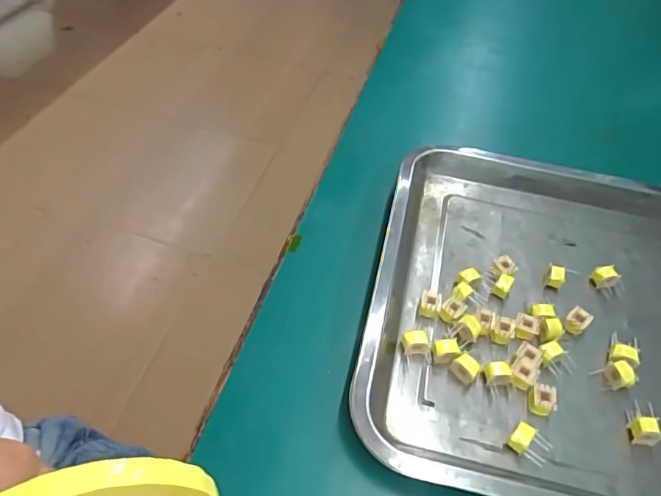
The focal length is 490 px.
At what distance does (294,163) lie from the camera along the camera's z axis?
1750 millimetres

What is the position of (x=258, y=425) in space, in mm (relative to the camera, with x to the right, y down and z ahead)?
(-43, 106, 291)

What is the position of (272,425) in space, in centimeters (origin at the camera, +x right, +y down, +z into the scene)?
(-3.4, 10.6, 29.1)

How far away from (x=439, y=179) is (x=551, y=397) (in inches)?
8.22

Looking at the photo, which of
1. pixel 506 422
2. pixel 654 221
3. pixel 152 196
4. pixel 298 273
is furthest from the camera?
pixel 152 196

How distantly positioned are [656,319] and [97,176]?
1708 mm

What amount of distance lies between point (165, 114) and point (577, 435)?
184.3 cm

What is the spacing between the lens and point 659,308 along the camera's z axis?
36.7cm

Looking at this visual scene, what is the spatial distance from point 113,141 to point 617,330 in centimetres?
173.7

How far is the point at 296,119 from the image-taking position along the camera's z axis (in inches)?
70.60

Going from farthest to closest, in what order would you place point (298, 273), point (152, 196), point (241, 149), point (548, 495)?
1. point (241, 149)
2. point (152, 196)
3. point (298, 273)
4. point (548, 495)

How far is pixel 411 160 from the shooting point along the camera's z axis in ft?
1.388

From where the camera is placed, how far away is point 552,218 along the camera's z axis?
0.417 m

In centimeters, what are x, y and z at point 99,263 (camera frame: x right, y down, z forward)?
(-60.6, 4.0, 128.5)

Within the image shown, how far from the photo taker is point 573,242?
0.406 m

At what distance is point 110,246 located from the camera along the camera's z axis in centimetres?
130.5

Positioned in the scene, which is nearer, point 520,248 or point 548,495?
point 548,495

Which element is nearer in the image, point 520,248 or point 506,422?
point 506,422

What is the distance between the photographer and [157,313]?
48.17 inches

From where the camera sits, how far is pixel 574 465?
0.289m

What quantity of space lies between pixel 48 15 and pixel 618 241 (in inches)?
101.44

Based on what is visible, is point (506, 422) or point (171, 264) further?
point (171, 264)

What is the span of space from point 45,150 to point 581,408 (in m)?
1.803
